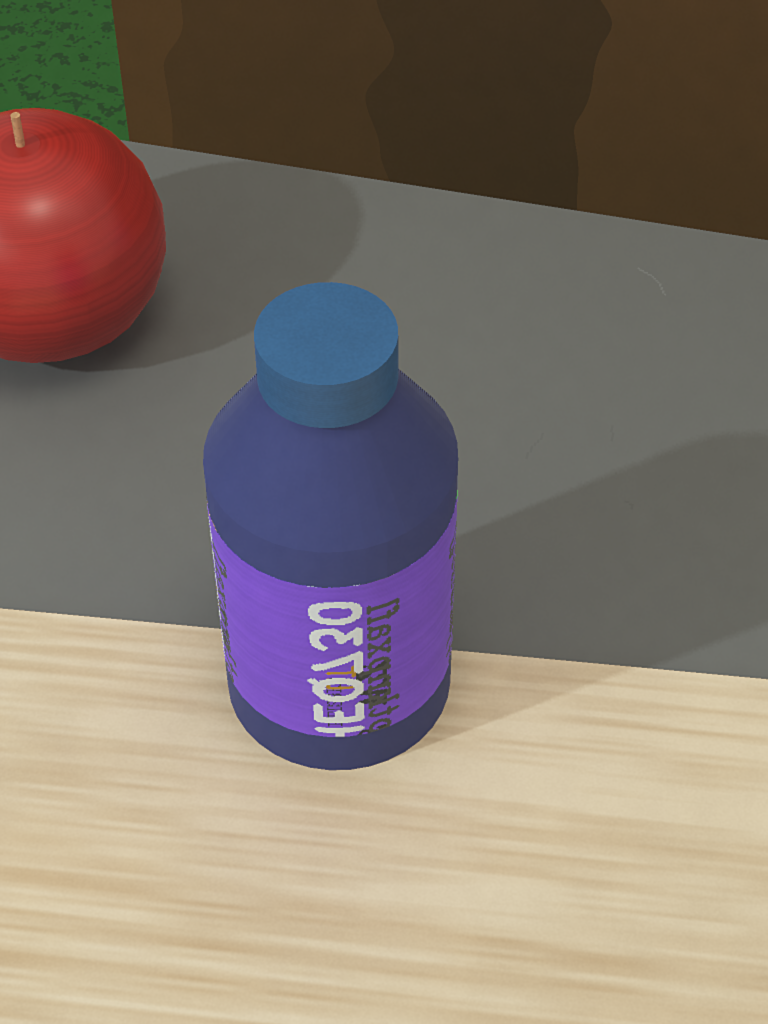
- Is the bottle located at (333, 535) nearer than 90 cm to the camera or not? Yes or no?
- yes
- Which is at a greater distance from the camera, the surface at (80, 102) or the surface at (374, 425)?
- the surface at (80, 102)
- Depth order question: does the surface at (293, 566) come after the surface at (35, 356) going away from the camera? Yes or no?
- no
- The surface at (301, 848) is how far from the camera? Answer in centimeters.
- approximately 48.5 cm
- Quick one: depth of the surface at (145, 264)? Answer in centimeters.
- approximately 56.4 cm
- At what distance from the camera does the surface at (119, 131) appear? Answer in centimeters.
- approximately 177.0 cm
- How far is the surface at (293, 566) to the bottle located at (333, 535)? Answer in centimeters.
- approximately 1.3 cm
